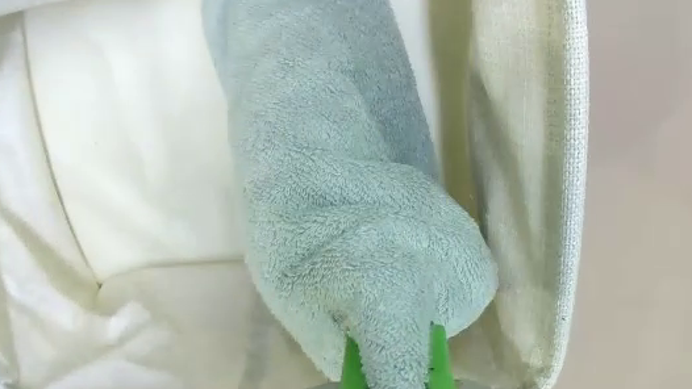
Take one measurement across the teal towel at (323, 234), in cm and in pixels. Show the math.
Physical size ~ 7.2 cm
Edges: (249, 265), (441, 186)
Size in pixels = sqrt((441 - 249)**2 + (265 - 186)**2) = 208 px
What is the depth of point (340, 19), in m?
0.186
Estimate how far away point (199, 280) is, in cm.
27.3
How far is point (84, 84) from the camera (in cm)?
22.8
